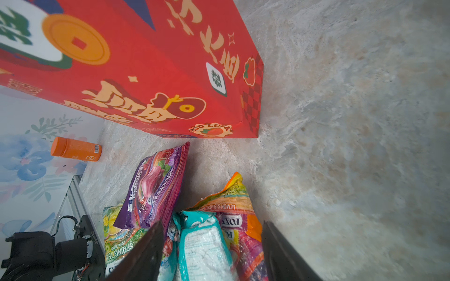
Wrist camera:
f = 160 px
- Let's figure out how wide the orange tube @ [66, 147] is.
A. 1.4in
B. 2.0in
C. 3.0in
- B.
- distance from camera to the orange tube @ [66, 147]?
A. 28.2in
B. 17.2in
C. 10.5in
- B.
